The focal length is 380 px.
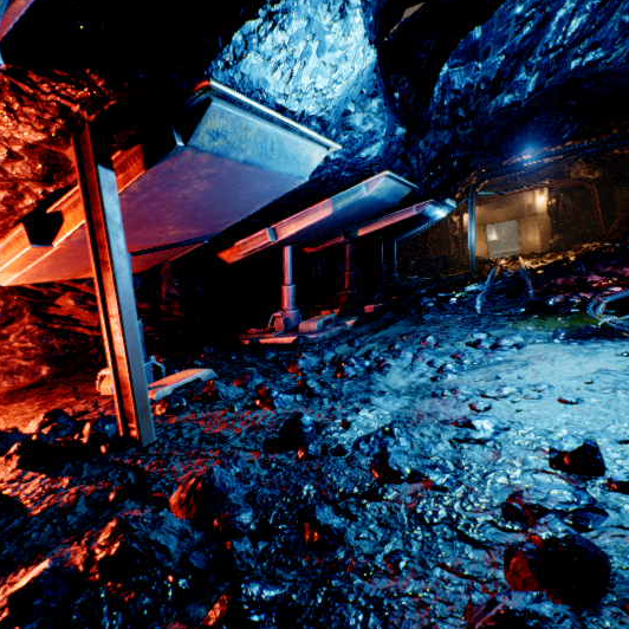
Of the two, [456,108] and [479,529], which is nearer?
[479,529]

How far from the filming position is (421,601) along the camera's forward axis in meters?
1.25

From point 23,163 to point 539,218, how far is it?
26081mm

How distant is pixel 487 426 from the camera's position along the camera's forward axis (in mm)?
2280

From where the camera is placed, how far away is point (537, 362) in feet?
11.5

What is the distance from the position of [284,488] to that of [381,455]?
0.55 metres

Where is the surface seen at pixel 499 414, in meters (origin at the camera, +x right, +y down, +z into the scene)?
(1.18, 0.64, 2.49)

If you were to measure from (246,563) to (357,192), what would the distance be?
15.2 ft

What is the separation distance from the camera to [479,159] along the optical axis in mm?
11568

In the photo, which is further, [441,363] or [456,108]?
[456,108]

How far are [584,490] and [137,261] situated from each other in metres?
4.29

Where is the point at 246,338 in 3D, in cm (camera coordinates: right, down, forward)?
(-122, 43, 665)

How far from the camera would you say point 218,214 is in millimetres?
3626

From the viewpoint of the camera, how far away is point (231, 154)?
2572mm

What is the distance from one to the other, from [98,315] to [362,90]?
500cm

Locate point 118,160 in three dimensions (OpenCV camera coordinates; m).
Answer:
(-1.27, -1.00, 2.40)

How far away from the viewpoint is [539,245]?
23.3 metres

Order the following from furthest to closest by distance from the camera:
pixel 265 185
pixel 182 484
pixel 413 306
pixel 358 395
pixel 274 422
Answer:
pixel 413 306
pixel 265 185
pixel 358 395
pixel 274 422
pixel 182 484

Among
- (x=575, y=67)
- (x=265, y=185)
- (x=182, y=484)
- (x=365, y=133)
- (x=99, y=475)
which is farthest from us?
(x=575, y=67)

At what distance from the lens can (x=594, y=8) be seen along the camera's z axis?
493 cm

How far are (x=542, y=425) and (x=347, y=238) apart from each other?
6687mm

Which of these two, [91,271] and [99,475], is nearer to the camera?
[99,475]

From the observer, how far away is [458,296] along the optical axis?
30.1ft
